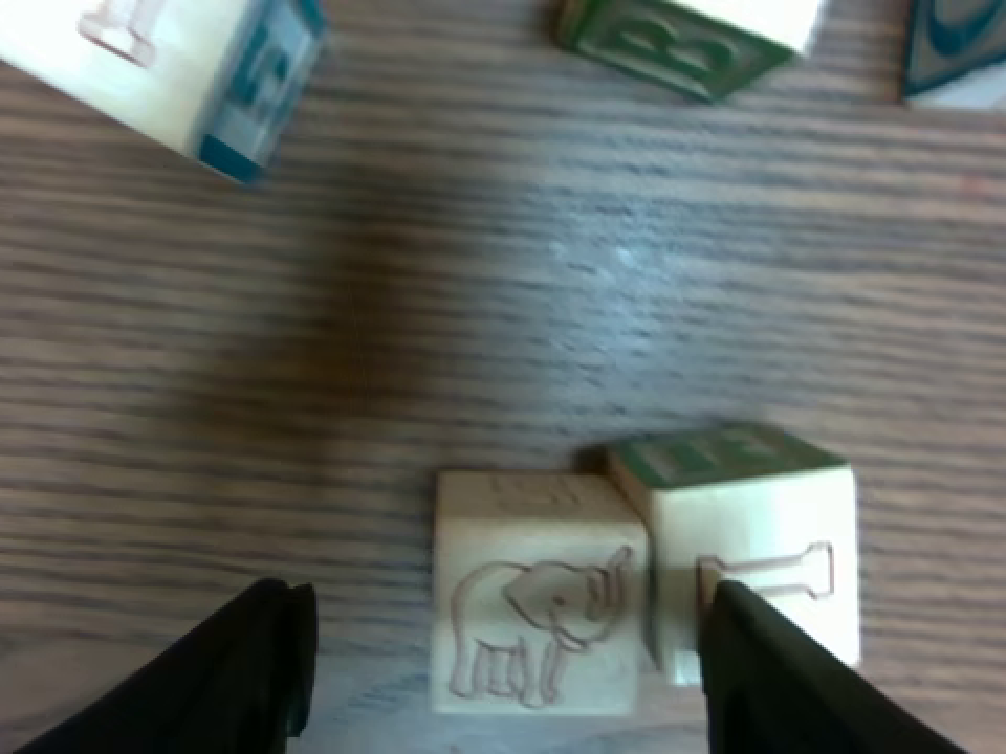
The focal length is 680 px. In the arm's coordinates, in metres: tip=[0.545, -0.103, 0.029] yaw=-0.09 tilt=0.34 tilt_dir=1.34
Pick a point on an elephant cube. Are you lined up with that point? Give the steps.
Elephant cube: at (539, 533)
Where the gripper would land: (478, 611)
Gap right in the image ≈ 0.008 m
Gap up in the image ≈ 0.012 m
Image right, in the arm's axes = (cos(yaw), sin(yaw)) = (cos(-0.09), sin(-0.09)) = (0.996, -0.090)
Image up, in the arm's axes = (-sin(yaw), cos(yaw)) = (0.090, 0.996)
Move = gap right * image right + gap up * image up = 0.008 * (0.996, -0.090) + 0.012 * (0.090, 0.996) = (0.009, 0.011) m
Target = tip + move = (0.545, -0.103) + (0.009, 0.011) = (0.554, -0.092) m
Distance to move = sqrt(0.009^2 + 0.011^2) = 0.014 m
Lined up (within 0.02 m)? 0.014 < 0.02, so yes
